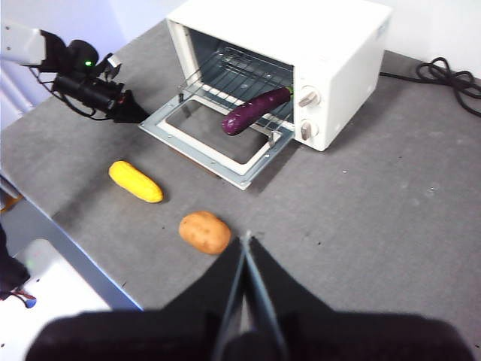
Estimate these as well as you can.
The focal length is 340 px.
The width of the yellow vegetable at (136, 181) is 0.04 m.
The straight-line distance between the tan potato at (204, 232) and the dark-purple eggplant at (255, 110) is 0.23 m.
The yellow vegetable at (136, 181) sits 0.64 m from the camera.
The depth at the tan potato at (204, 232) is 0.54 m.
